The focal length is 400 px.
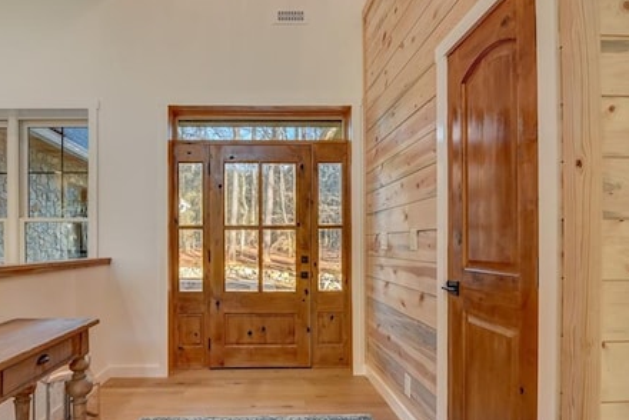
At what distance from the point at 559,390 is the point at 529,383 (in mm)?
170

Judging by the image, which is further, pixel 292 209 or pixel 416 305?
pixel 292 209

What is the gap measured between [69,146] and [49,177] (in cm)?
34

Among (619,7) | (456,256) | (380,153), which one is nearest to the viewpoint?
(619,7)

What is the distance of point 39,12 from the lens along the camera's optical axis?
3308 mm

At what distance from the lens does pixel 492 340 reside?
1.64m

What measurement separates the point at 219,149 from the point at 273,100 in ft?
2.08

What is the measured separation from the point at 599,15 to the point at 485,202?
71cm

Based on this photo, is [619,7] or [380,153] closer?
[619,7]

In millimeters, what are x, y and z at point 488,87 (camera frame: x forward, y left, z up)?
(1738, -686, 484)

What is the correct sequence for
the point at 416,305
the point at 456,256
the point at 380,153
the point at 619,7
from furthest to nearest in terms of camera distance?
the point at 380,153 > the point at 416,305 > the point at 456,256 > the point at 619,7

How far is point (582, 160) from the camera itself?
1206mm

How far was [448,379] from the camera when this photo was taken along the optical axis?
1.96m

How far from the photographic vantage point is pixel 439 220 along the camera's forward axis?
208 centimetres

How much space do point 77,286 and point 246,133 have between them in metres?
1.90

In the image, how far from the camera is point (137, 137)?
3.34 metres

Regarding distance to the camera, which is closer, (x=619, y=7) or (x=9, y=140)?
(x=619, y=7)

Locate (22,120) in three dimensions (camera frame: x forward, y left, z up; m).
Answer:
(3.39, 2.66, 0.81)

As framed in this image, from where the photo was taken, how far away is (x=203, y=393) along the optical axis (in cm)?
282

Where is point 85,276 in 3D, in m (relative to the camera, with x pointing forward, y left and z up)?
(2.80, 1.75, -0.50)

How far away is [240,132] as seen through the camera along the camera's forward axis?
142 inches

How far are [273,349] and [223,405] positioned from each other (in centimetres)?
88

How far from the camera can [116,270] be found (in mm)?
3214
